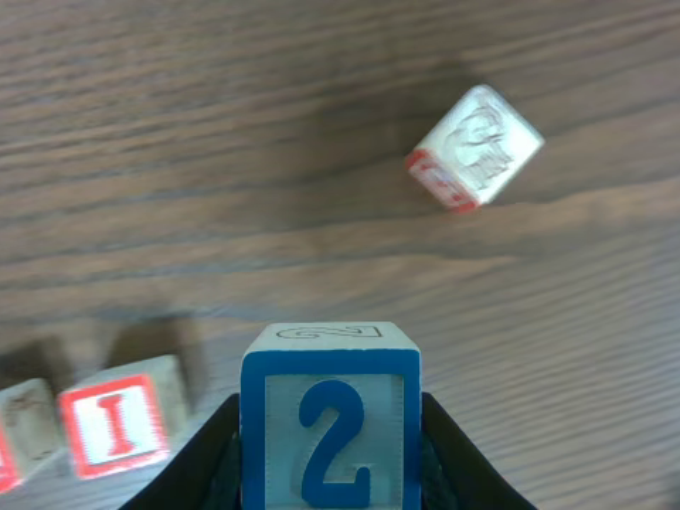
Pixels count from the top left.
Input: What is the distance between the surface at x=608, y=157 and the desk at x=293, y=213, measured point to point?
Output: 13.2 cm
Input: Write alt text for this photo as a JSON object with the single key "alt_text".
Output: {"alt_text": "A black gripper at the bottom of the view with a toy block between its fingers, above a brown wood-grain surface where other toy blocks lie."}
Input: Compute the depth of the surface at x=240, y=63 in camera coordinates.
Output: 18.2 cm
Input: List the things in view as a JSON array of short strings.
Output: ["block with a blue 2", "block with a red I", "block with a red side and a pale picture face", "partly visible block with a red border", "black gripper fingers", "wood-grain surface"]
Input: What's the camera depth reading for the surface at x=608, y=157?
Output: 19.2 cm
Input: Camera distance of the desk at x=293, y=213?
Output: 18.3 cm
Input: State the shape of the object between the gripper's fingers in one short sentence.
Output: It is a cube.
